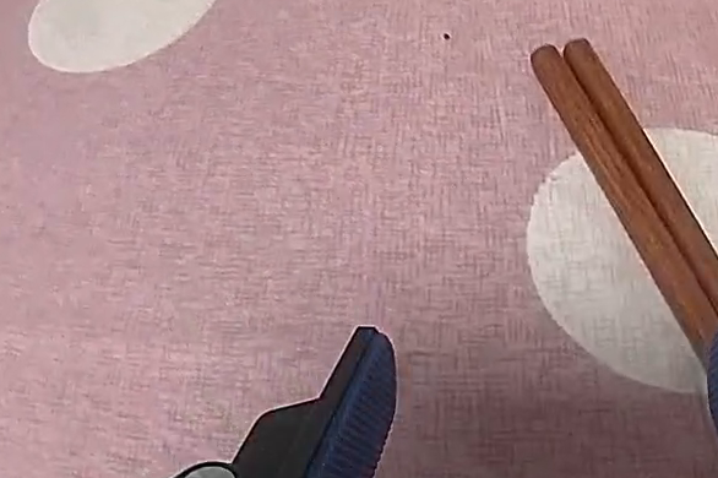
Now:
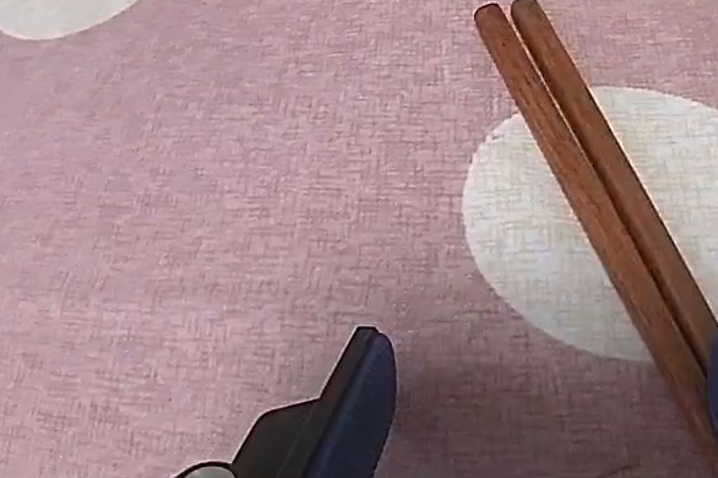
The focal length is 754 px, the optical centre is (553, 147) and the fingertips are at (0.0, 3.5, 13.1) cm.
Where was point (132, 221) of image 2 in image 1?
[195, 261]
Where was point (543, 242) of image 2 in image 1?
[606, 280]
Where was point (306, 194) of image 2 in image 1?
[371, 235]
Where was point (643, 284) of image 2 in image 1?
[710, 323]
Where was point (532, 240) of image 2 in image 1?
[596, 279]
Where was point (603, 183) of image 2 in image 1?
[664, 223]
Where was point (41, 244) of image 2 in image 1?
[99, 283]
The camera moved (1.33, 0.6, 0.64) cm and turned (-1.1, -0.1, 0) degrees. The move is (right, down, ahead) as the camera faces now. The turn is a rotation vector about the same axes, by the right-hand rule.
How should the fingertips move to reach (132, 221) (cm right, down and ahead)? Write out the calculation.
Same point in image 1: (195, 261)
Lens distortion: too large to triangulate
Depth: about 14.6 cm
Right of the camera: about -9.2 cm
Down from the camera: about 1.6 cm
Offset = (right, down, depth) - fingertips = (-9.2, 1.6, 14.6) - (0.0, 3.5, 13.1) = (-9.2, -1.9, 1.5) cm
Between the fingers? no
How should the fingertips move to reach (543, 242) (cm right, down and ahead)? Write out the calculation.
Same point in image 1: (606, 280)
Lens distortion: small
With the camera's turn undone = (606, 280) rotated by (1.1, 0.1, 0) degrees = (607, 265)
Shift in x = 607 - 543 = 64 px
Pixels from centre = 607 - 553 = 54 px
Depth = (focal length * move right - pixels from centre * move ahead) / shift = (754 * 1.33 - 54 * 0.64) / 64 = (1002.82 - 34.56) / 64 = 968.26 / 64 = 15.1 cm
Right of the camera = (x - centre x) * depth / focal length = (543 - 553) * 15.1 / 754 = -0.2 cm
Down from the camera = (y - centre y) * depth / focal length = (242 - 147) * 15.1 / 754 = 1.9 cm
Offset = (right, down, depth) - fingertips = (-0.2, 1.9, 15.1) - (0.0, 3.5, 13.1) = (-0.2, -1.6, 2.0) cm
Between the fingers? no
